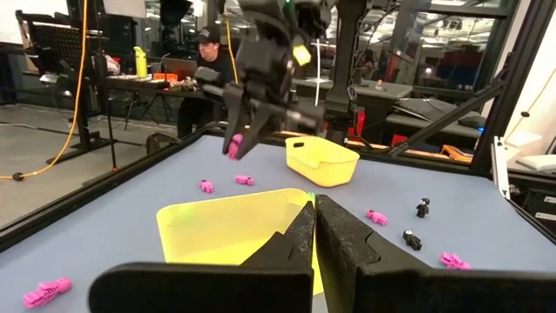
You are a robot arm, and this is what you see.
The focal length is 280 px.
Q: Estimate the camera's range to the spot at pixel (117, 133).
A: 3.178 metres
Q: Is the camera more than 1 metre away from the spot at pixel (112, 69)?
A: Yes
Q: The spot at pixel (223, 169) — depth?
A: 0.588 metres
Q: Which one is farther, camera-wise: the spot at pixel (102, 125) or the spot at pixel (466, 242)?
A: The spot at pixel (102, 125)
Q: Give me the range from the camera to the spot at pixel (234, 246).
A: 0.358 metres
